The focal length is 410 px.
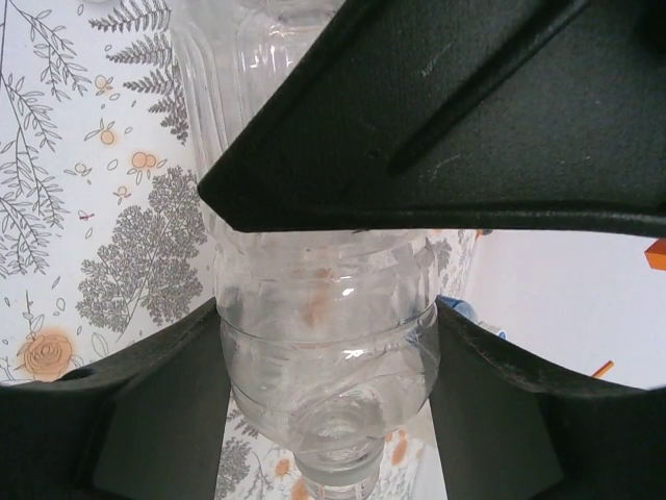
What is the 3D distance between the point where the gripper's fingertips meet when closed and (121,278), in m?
0.205

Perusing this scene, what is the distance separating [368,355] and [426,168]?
0.056 m

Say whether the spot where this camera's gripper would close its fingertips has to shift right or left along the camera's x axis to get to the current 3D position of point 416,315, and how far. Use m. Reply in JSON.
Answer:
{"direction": "right", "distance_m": 0.024}

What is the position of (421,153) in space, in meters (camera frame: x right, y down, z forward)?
(0.014, -0.015, 0.066)

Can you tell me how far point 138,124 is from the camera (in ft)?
0.919

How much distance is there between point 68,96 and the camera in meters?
0.248

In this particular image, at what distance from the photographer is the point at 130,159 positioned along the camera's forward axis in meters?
0.280

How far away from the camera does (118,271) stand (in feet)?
0.942

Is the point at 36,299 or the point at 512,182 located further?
the point at 36,299

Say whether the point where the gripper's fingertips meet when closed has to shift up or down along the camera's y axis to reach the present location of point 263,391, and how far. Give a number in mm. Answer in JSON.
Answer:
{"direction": "down", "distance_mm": 19}

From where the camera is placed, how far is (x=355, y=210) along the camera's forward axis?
72 millimetres

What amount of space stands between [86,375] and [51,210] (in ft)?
0.745

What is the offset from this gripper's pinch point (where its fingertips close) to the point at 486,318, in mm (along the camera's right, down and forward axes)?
(257, 98, 538)

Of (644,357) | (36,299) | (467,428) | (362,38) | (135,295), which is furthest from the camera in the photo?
(644,357)

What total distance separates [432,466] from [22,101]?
0.742m

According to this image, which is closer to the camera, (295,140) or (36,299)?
(295,140)

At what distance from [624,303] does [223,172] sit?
657 millimetres

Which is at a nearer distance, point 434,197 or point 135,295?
point 434,197

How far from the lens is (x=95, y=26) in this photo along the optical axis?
0.252 m

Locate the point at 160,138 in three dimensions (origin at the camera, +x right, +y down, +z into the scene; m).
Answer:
(-0.125, -0.079, 0.292)

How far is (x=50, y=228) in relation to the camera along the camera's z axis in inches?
9.99

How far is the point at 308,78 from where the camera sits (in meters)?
0.065

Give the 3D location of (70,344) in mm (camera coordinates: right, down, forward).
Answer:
(-178, 64, 273)

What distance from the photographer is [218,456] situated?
0.116 m

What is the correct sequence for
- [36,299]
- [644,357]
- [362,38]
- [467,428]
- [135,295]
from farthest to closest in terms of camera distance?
[644,357]
[135,295]
[36,299]
[467,428]
[362,38]

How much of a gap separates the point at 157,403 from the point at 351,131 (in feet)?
0.202
